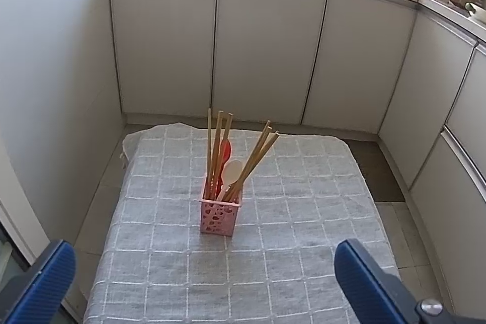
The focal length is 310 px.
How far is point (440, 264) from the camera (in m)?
0.71
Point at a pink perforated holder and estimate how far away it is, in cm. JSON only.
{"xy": [219, 216], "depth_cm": 52.0}
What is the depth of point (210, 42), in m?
1.02
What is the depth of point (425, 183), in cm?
85.1
